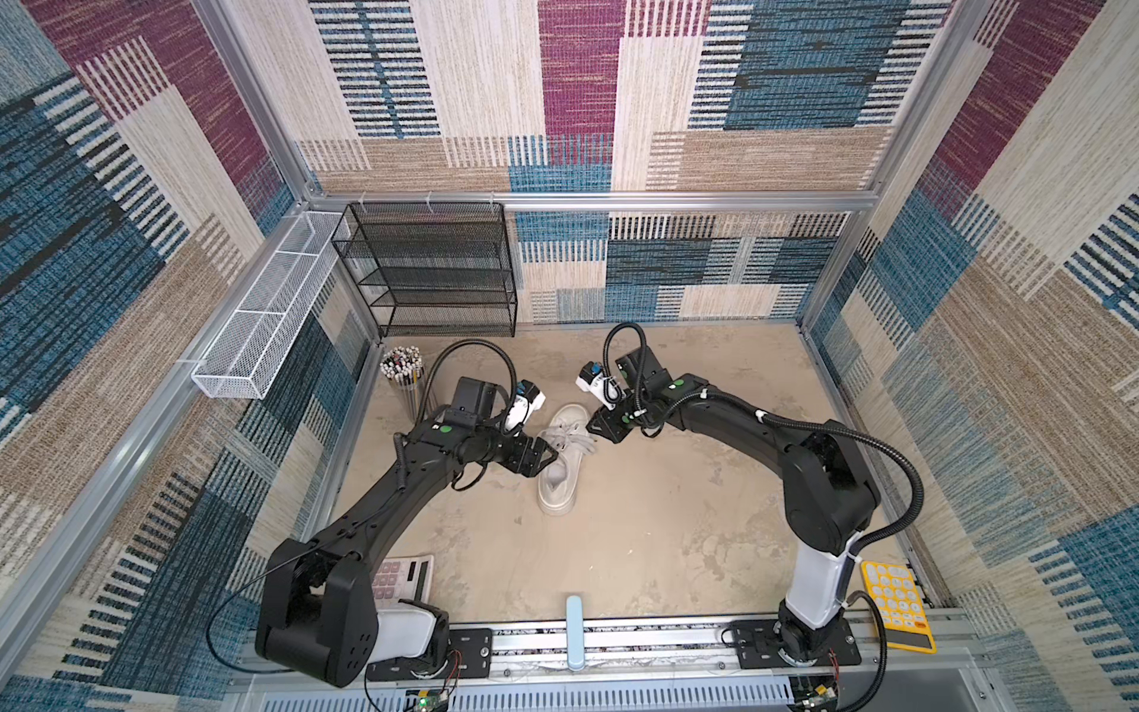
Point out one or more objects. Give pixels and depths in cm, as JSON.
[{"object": "yellow calculator", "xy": [895, 584], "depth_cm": 80.4}, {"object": "black wire mesh shelf", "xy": [417, 265], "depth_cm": 110.5}, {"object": "white wire mesh basket", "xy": [250, 349], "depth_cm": 72.9}, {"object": "clear tube of coloured pencils", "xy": [404, 367], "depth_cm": 90.5}]
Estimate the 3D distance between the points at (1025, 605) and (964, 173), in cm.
68.6
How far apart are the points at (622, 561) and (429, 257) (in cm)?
81.4
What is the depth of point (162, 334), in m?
0.623
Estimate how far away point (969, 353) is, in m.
0.754
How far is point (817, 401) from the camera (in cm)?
107.7
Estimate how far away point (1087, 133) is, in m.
0.570
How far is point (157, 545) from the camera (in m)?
0.614
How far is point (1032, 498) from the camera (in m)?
0.655
